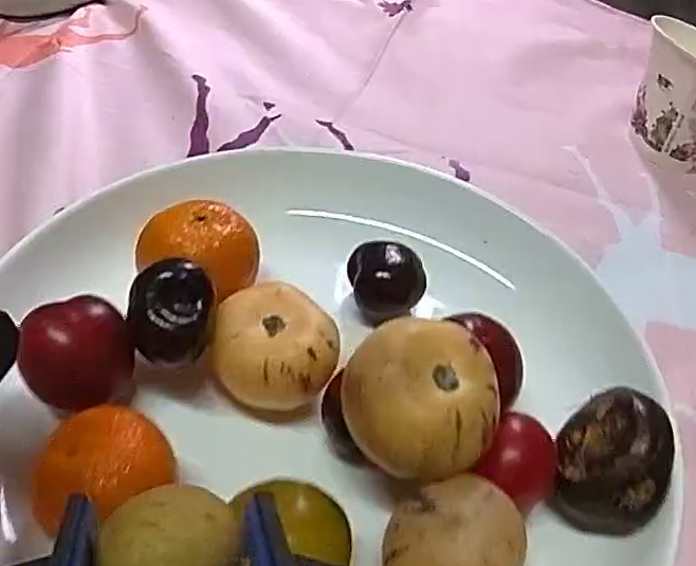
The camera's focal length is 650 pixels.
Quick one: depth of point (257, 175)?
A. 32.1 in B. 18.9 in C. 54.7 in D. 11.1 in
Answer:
D
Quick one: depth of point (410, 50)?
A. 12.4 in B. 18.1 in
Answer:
B
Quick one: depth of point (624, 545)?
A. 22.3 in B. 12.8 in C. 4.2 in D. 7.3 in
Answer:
D
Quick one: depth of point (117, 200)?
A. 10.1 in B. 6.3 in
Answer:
A
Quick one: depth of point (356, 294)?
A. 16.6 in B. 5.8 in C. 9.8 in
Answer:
C
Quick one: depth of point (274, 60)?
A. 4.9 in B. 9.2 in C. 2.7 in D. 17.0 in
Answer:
D
